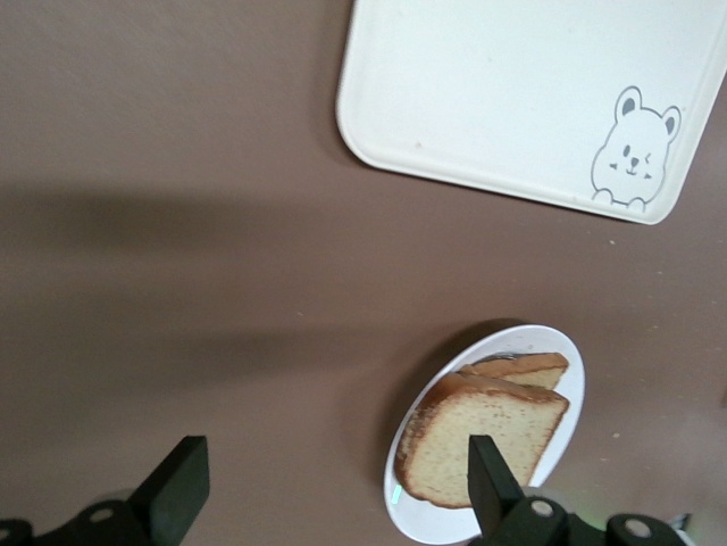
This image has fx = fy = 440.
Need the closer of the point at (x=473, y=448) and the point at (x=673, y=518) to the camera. point at (x=473, y=448)
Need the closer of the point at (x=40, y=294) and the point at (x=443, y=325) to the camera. point at (x=40, y=294)
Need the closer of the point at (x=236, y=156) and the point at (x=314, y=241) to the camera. point at (x=236, y=156)
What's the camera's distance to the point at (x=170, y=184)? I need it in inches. 9.2
